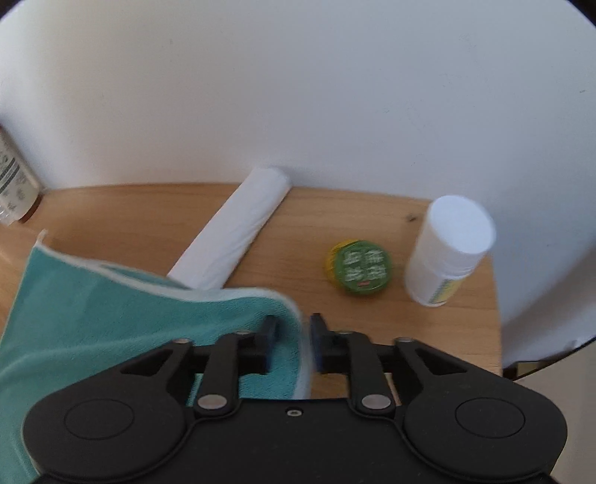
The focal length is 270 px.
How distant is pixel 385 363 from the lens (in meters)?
0.083

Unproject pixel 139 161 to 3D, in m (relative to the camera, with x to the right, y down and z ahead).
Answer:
(-0.165, -0.104, 0.260)

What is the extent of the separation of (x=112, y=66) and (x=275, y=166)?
7.34 inches

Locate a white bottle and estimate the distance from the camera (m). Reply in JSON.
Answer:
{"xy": [447, 250], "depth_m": 0.126}

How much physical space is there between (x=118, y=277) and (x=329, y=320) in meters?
0.171

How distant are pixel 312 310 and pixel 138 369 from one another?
0.126m

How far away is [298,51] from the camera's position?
0.491 ft

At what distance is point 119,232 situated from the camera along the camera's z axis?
24.6cm

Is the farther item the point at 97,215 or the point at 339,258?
the point at 97,215

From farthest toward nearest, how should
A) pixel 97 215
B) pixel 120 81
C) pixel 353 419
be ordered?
pixel 97 215 > pixel 120 81 > pixel 353 419

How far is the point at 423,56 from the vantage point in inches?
5.09

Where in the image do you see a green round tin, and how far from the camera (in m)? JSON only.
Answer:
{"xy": [358, 269], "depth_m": 0.179}

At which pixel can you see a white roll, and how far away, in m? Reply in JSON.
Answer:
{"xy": [238, 231], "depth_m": 0.210}

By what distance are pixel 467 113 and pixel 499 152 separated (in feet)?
0.149

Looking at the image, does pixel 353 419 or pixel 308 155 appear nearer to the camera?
pixel 353 419

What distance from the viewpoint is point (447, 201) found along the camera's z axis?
0.436 ft

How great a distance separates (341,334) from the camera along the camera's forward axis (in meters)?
0.100

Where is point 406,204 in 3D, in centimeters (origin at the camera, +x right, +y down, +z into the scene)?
(9.8, -4.4, 21.9)

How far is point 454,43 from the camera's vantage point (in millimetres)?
113

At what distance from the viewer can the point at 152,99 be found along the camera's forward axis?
0.195 meters
